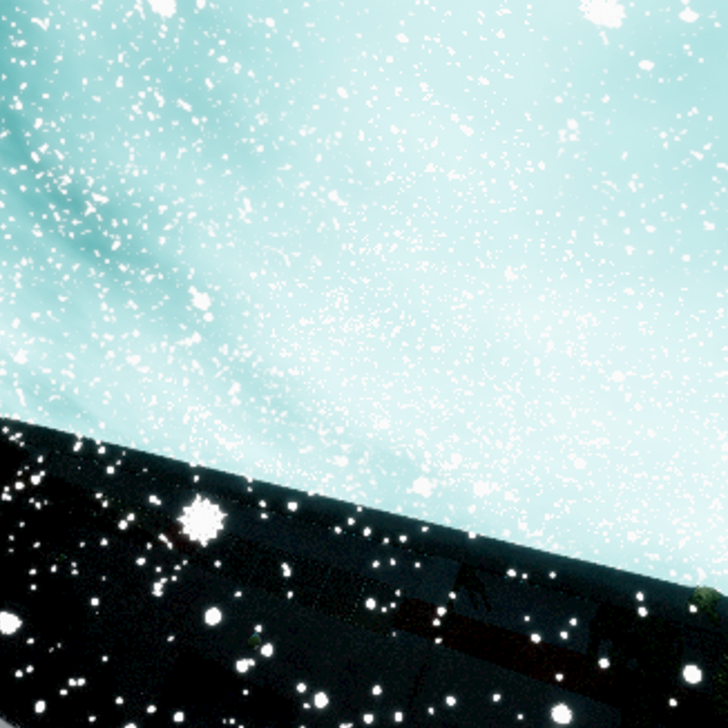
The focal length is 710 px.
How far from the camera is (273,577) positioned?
80.9 feet

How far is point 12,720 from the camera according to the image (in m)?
25.6

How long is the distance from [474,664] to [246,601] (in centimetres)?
850

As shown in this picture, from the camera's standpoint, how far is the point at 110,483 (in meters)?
31.2

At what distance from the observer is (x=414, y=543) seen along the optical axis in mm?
22660

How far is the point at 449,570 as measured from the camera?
21.6 meters

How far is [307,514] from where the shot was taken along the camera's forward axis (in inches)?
994

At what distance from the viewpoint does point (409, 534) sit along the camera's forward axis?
22.9 metres

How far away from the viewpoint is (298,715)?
2107 centimetres

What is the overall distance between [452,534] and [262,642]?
7.20m

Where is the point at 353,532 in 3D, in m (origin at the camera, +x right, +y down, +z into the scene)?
(-0.32, 5.86, 23.92)

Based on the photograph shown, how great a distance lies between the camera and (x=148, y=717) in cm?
2326

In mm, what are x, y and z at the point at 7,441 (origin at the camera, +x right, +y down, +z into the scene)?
(-11946, 2765, 24082)

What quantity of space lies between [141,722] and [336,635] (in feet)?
24.0

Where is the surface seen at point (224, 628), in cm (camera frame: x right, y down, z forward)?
(-473, 918, 2409)

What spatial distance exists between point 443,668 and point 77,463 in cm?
2070
